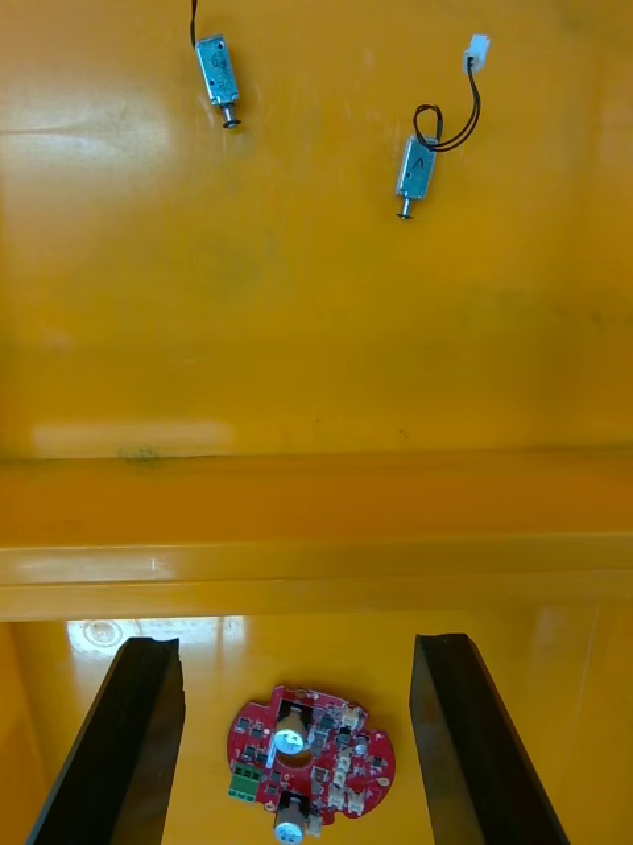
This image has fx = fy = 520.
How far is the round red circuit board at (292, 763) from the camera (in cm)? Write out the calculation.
Actual span ≈ 8.9 cm
Edges: (229, 791), (374, 727)
Apparent span = √((374 - 229)² + (791 - 727)²) = 158 px
Distance = focal length · actual span / apparent span = 520 · 8.9 / 158 = 29.3 cm
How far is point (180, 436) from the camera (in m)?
0.23
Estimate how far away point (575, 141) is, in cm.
19.8
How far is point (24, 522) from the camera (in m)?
0.18
